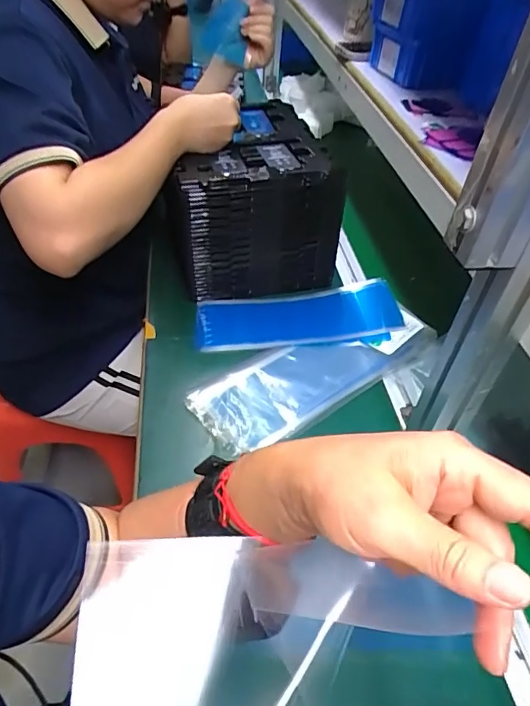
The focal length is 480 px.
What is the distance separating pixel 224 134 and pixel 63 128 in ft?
0.68

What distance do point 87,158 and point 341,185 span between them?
300 millimetres

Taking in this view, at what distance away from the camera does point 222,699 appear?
357 mm

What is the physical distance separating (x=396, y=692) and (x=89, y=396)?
1.876 ft

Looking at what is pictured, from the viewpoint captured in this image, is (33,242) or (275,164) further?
(275,164)

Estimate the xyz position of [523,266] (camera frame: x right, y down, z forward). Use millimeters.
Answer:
(188, -63, 346)

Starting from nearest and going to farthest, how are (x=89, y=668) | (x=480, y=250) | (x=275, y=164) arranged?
(x=89, y=668)
(x=480, y=250)
(x=275, y=164)

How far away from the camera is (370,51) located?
2.449ft

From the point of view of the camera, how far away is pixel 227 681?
365mm

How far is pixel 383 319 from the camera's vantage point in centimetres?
64.4

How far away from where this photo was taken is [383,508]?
0.19 m

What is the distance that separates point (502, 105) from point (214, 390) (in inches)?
15.17

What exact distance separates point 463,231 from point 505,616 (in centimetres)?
24.0

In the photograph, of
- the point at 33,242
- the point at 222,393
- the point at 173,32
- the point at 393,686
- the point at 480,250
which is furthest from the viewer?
the point at 173,32

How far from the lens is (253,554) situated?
0.25 m

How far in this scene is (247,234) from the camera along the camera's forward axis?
2.049ft

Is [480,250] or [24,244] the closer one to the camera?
[480,250]

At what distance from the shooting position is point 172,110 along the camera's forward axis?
592 mm

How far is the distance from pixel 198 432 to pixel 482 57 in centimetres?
59.8

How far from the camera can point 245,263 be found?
2.161ft

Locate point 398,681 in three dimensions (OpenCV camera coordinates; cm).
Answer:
(10.9, 26.7, 38.8)

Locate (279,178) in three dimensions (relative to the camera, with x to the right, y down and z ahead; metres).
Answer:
(0.017, -0.211, 0.577)

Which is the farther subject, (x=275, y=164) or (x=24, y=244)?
(x=275, y=164)
